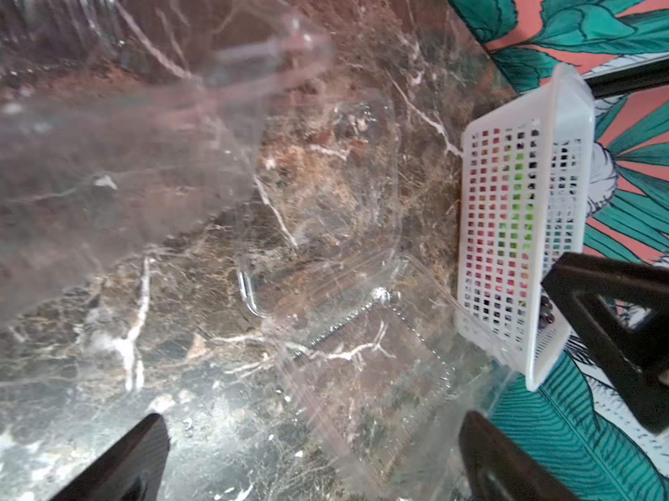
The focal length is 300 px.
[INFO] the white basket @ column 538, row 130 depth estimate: 305mm
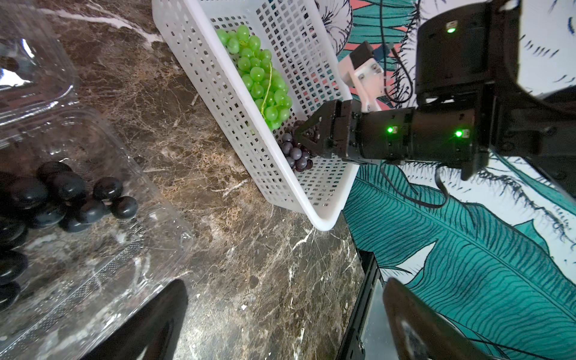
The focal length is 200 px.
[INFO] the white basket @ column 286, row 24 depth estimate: 362mm
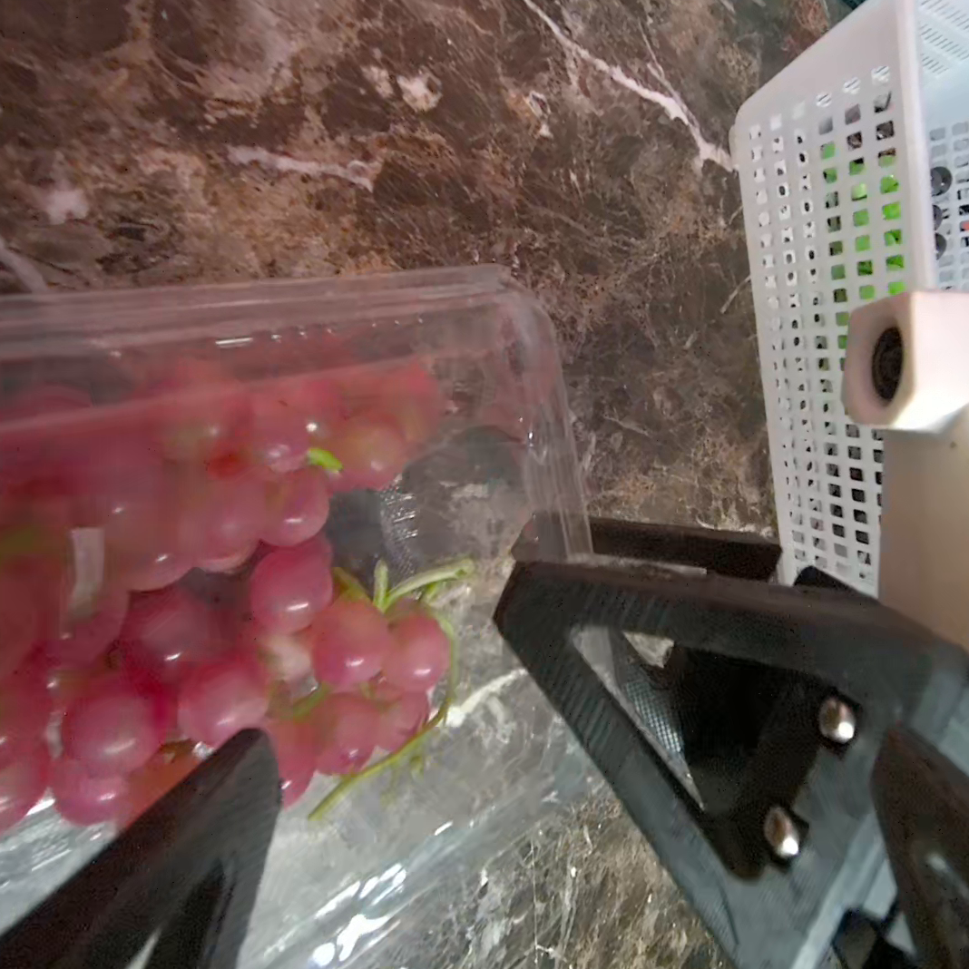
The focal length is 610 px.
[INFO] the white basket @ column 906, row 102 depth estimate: 241mm
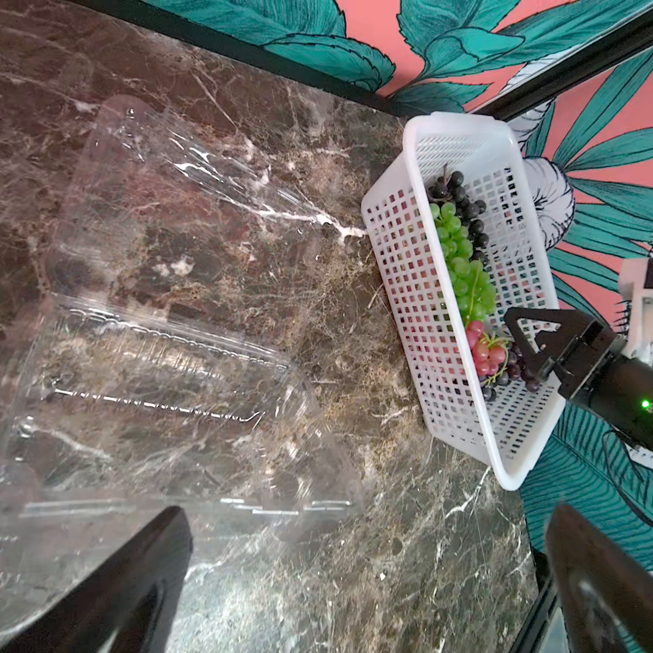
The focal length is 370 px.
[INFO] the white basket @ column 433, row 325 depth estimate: 358mm
